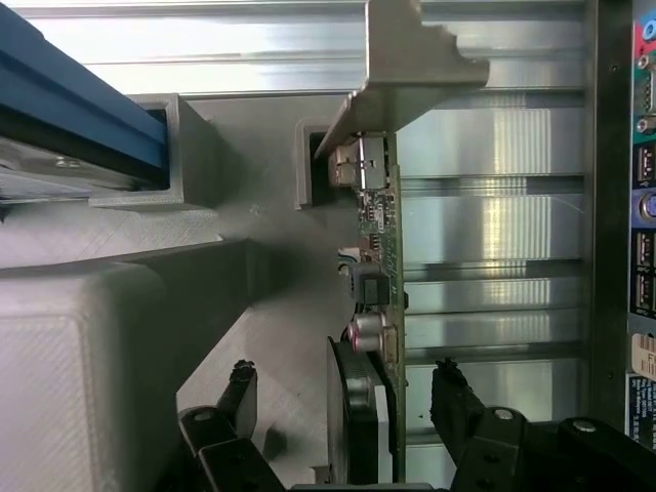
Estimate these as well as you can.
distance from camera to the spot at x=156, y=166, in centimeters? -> About 13.4 centimeters
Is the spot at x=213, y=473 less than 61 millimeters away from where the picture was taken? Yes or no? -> No
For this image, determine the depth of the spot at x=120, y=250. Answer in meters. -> About 0.179 meters
